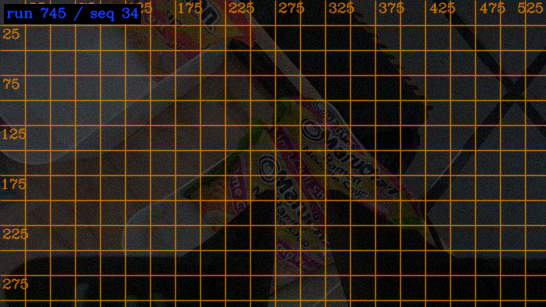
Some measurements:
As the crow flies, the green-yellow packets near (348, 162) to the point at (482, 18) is 1799 millimetres.
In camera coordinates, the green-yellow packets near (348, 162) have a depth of 209 millimetres.
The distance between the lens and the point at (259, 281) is 68 millimetres.
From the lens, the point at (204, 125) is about 291 millimetres away.
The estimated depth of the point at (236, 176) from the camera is 225 millimetres.
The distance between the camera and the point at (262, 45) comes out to 302 millimetres.
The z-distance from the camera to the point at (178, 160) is 281 millimetres.
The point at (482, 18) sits 1456 millimetres from the camera.
